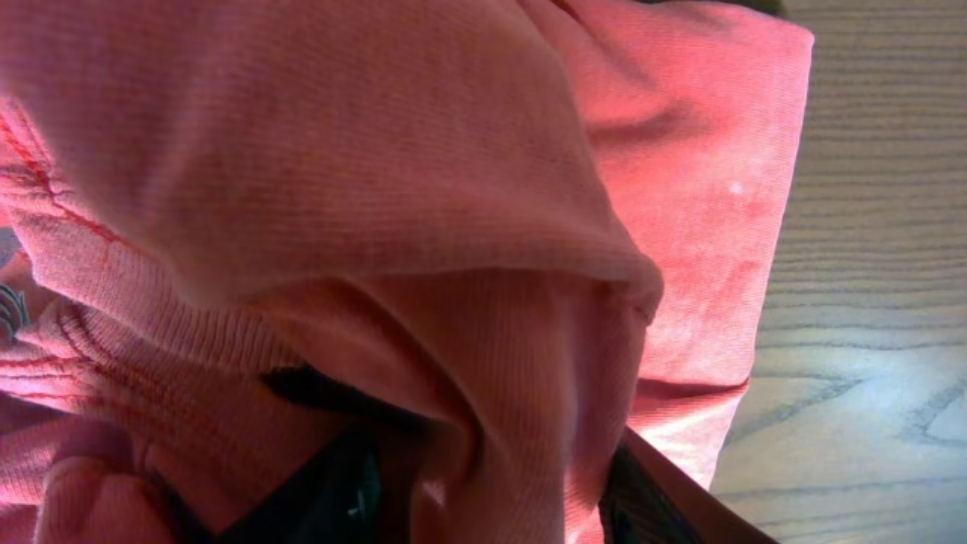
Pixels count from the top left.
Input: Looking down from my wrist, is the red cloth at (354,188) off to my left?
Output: yes
